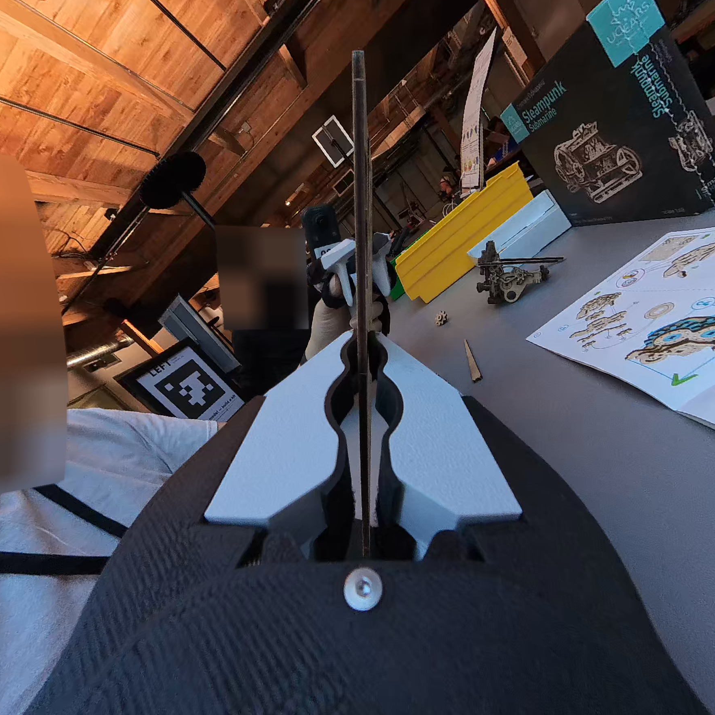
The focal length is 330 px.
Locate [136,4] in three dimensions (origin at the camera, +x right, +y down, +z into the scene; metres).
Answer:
(-1.701, -2.727, 2.621)

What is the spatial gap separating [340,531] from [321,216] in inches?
14.13

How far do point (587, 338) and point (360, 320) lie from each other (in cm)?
20.4

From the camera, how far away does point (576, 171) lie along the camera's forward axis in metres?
0.34

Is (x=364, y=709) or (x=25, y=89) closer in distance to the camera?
(x=364, y=709)

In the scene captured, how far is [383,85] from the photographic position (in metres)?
4.48

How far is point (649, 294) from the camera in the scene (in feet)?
0.71

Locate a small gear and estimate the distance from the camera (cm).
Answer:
(442, 318), 49.6 cm

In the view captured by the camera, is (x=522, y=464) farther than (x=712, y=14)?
No

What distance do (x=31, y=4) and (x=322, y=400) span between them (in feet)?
12.33

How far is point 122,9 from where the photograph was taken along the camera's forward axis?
2.57m

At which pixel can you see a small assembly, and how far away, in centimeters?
(507, 279), 37.2 centimeters

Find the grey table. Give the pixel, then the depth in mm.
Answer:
(570, 456), 169 mm

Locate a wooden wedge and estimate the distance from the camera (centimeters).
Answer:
[472, 361], 32.5 centimeters

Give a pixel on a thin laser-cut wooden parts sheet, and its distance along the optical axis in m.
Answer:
(361, 207), 0.093 m

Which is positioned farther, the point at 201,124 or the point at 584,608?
the point at 201,124

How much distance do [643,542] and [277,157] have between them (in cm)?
595.2

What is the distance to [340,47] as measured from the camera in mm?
4311

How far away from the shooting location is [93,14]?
248.4cm

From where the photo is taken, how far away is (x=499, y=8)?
401.7cm

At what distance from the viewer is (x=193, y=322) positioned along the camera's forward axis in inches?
44.27

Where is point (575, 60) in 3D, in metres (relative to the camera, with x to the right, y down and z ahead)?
(0.172, -0.234, 0.254)
